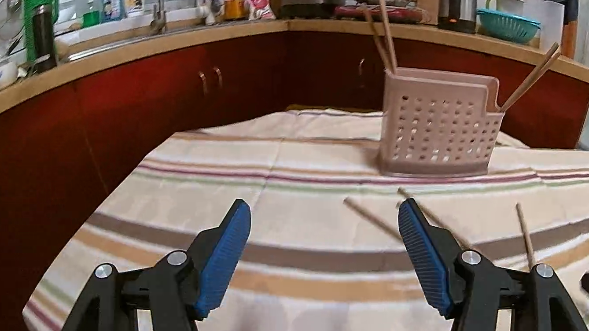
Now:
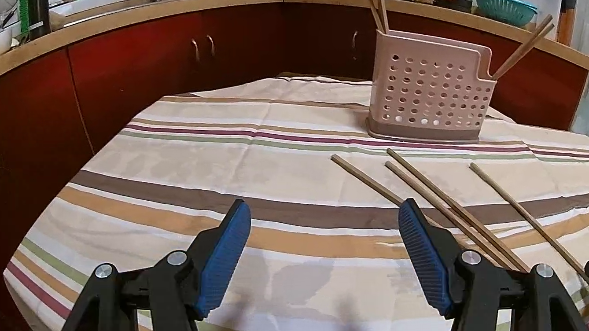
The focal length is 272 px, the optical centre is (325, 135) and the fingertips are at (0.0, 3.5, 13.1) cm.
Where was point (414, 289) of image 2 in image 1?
[427, 329]
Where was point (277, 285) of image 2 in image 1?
[289, 329]
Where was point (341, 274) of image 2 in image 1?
[354, 317]
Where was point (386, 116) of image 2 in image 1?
[396, 155]
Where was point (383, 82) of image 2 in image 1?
[393, 123]
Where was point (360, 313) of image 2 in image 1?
out of view
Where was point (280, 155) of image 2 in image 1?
[294, 199]
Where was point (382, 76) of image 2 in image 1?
[392, 117]
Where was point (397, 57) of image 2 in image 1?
[406, 98]
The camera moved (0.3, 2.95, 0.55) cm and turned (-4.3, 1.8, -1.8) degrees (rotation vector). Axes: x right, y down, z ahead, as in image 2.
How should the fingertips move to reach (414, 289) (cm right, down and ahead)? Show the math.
In image 1: (427, 329)
Lens distortion: too large to triangulate
Depth ≈ 18.4 cm
Right of the camera ≈ 7.1 cm
Down from the camera ≈ 12.3 cm
From the fingertips = (right, down, depth) - fingertips = (7.1, 12.3, 18.4) - (0.0, 3.5, 13.1) = (7.1, 8.8, 5.3) cm
Would the fingertips close on that exact spot? no
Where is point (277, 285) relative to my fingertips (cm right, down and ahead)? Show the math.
In image 1: (289, 329)
Lens distortion: too large to triangulate
Depth ≈ 18.5 cm
Right of the camera ≈ -3.8 cm
Down from the camera ≈ 11.6 cm
From the fingertips = (right, down, depth) - fingertips = (-3.8, 11.6, 18.5) - (0.0, 3.5, 13.1) = (-3.8, 8.1, 5.4) cm
Would the fingertips close on that exact spot? no
